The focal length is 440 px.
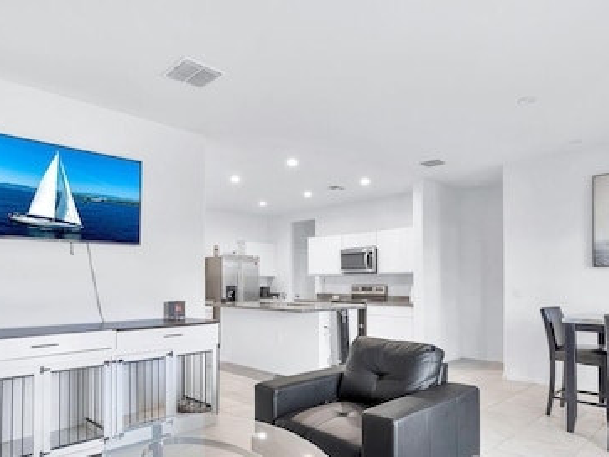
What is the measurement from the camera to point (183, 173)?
4143 mm

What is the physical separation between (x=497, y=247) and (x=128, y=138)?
16.8 ft

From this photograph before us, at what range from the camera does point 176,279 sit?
398cm

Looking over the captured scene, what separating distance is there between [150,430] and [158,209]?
2.24 m

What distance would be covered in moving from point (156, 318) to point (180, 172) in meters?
1.34

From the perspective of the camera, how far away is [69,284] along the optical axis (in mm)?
3354

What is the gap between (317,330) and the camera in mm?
4960

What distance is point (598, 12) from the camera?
2.48 m

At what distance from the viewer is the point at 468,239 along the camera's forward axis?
265 inches

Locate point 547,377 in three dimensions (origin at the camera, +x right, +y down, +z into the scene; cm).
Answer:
(275, 170, 486)

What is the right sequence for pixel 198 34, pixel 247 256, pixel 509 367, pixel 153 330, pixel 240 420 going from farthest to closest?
pixel 247 256 → pixel 509 367 → pixel 153 330 → pixel 198 34 → pixel 240 420

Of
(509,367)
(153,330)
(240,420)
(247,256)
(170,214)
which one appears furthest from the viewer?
(247,256)

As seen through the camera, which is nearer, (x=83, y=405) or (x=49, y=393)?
(x=49, y=393)

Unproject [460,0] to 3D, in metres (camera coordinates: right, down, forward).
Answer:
(0.78, -1.12, 2.37)

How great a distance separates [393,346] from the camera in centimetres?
266

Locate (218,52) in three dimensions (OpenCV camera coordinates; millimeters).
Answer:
(-530, -1058, 2855)

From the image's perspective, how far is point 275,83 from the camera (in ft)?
10.7

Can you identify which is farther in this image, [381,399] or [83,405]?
[83,405]

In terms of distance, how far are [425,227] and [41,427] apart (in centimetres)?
493

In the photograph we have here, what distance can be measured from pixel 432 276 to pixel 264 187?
2.73 metres

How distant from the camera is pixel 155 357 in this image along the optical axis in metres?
3.20

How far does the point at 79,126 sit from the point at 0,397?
2.06 m

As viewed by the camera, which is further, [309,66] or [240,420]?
[309,66]
